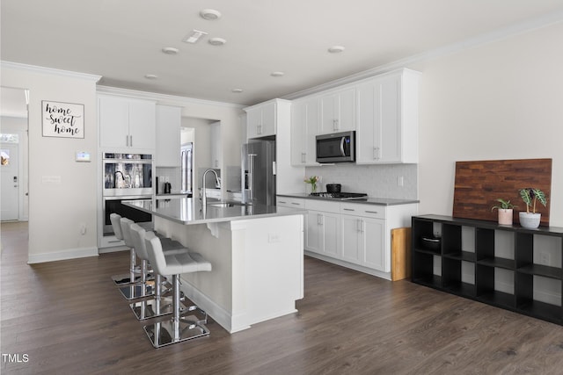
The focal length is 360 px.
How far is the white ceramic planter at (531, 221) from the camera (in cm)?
318.7
